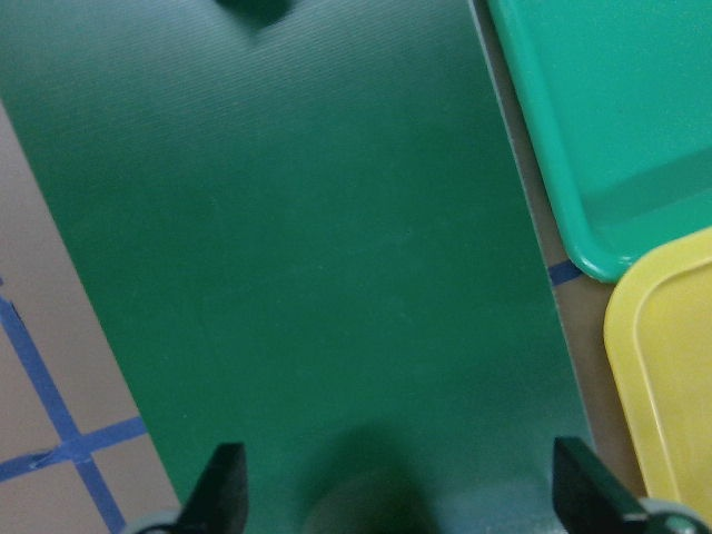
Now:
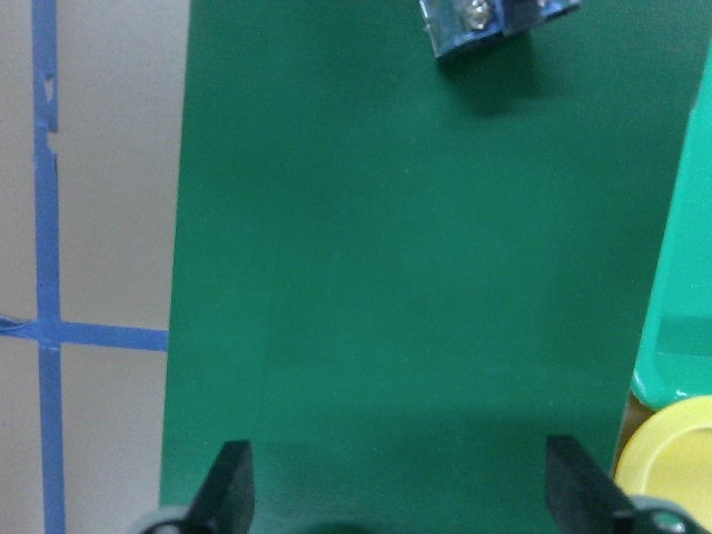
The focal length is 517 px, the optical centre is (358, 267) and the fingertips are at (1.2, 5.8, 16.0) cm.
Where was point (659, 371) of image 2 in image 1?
[601, 246]
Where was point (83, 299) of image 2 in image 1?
[91, 409]
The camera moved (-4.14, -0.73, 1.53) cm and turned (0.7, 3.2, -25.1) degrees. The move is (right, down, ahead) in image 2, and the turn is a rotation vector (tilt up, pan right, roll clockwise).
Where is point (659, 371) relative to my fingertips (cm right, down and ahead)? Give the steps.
In image 1: (601, 246)
Lens distortion: small
Without the rotation = (601, 246) rotated by (-0.7, -3.2, 25.1) degrees = (553, 349)
Disparity in x = 553 − 659 = -106 px
Pixels from centre = 553 − 358 = 195 px
Depth = (focal length × move right − pixels from centre × move ahead) ÷ disparity = (517 × (-4.14) − 195 × 1.53) ÷ (-106) = (-2140.38 − 298.35) ÷ (-106) = -2438.73 ÷ (-106) = 23.0 cm
Right of the camera = (x − centre x) × depth ÷ focal length = (659 − 358) × 23.0 ÷ 517 = 13.4 cm
Down from the camera = (y − centre y) × depth ÷ focal length = (371 − 267) × 23.0 ÷ 517 = 4.6 cm
Offset = (right, down, depth) − fingertips = (13.4, 4.6, 23.0) − (1.2, 5.8, 16.0) = (12.2, -1.2, 7.0) cm
Would closing now pinch that exact spot? no
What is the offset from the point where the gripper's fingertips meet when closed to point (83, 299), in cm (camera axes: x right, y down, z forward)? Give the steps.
In image 1: (91, 409)
Lens distortion: small
Without the rotation = (91, 409) rotated by (-0.7, -3.2, 25.1) degrees = (15, 283)
Disparity in x = 15 − 83 = -68 px
Pixels from centre = 15 − 358 = -343 px
Depth = (focal length × move right − pixels from centre × move ahead) ÷ disparity = (517 × (-4.14) − (-343) × 1.53) ÷ (-68) = (-2140.38 − (-524.79)) ÷ (-68) = -1615.59 ÷ (-68) = 23.8 cm
Right of the camera = (x − centre x) × depth ÷ focal length = (83 − 358) × 23.8 ÷ 517 = -12.7 cm
Down from the camera = (y − centre y) × depth ÷ focal length = (299 − 267) × 23.8 ÷ 517 = 1.5 cm
Offset = (right, down, depth) − fingertips = (-12.7, 1.5, 23.8) − (1.2, 5.8, 16.0) = (-13.9, -4.3, 7.8) cm
Would closing now pinch that exact spot? no
